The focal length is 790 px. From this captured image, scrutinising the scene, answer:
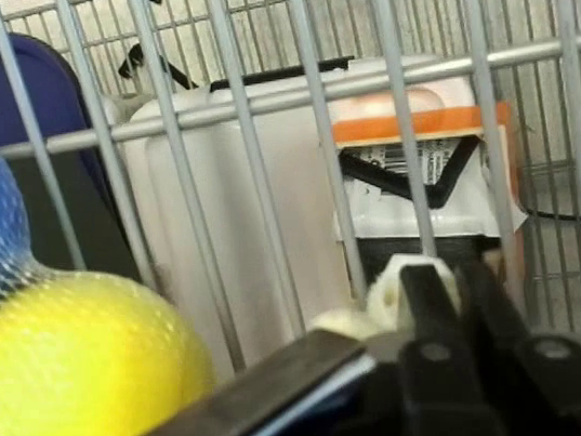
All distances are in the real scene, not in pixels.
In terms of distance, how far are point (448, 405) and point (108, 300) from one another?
11.4cm

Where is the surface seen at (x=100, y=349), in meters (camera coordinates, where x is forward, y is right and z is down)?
(0.187, -0.045, 0.031)

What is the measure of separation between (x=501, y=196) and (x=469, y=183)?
0.029 m

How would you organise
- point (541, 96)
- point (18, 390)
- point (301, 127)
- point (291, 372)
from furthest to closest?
point (541, 96) > point (301, 127) > point (18, 390) > point (291, 372)

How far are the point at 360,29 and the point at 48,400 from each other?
2.331 feet

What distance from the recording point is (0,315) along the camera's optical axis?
0.193 meters

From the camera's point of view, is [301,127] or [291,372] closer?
[291,372]

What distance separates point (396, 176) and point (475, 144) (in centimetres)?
6.0

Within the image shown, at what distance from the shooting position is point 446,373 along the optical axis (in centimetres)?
11.6

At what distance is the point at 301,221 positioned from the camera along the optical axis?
0.635 metres

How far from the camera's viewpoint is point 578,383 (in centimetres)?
11.4

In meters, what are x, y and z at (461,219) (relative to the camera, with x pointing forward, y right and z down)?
(0.556, 0.121, 0.001)

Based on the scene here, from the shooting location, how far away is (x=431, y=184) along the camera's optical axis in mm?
563

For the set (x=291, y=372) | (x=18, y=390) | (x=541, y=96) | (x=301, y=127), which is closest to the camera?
(x=291, y=372)

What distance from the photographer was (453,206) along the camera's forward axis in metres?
0.557

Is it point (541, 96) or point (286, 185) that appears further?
point (541, 96)

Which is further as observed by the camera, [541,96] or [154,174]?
[541,96]

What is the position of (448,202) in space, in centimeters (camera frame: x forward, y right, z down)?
(55.8, 11.2, -1.1)

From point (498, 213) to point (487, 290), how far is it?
40.6 cm

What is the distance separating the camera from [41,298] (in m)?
0.195

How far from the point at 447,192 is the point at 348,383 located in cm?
45.0

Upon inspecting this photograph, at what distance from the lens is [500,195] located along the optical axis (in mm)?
533

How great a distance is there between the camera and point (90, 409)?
183 mm
